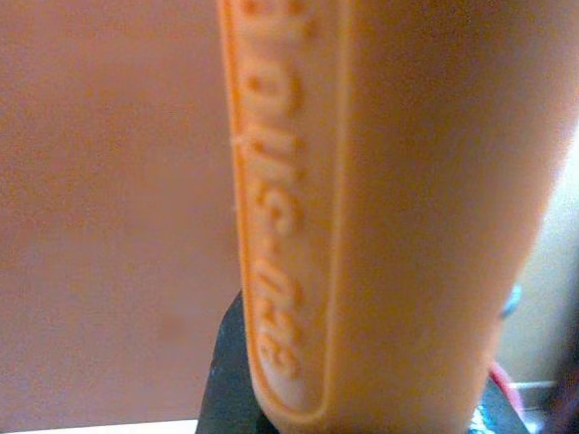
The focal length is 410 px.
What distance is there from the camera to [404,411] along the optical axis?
2.52 inches

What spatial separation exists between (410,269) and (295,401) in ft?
0.108

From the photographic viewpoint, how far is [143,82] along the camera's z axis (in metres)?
0.574

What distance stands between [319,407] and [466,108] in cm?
5.2

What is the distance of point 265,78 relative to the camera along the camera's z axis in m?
0.053

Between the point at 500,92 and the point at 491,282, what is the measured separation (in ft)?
0.086

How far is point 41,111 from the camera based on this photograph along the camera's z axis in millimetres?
575

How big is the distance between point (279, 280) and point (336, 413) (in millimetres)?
25

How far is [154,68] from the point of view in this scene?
0.566 meters

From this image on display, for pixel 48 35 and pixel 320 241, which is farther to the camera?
pixel 48 35

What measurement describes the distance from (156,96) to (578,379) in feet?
3.381

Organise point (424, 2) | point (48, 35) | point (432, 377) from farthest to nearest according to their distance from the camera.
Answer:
point (48, 35), point (432, 377), point (424, 2)

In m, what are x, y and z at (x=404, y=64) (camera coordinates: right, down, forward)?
(0.013, -0.017, 0.045)

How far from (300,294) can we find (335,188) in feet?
0.062

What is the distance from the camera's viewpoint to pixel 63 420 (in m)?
0.943

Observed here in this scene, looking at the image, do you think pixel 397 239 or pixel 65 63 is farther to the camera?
pixel 65 63

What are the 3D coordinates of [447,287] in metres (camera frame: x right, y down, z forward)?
(0.022, 0.010, 0.056)

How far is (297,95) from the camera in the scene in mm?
52

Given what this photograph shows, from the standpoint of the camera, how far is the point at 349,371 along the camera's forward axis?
64 millimetres

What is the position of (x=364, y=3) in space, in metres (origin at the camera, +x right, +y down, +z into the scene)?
(0.008, -0.023, 0.043)

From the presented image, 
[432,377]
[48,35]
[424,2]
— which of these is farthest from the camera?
[48,35]

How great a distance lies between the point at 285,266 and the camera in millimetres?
63

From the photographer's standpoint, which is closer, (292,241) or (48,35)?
(292,241)
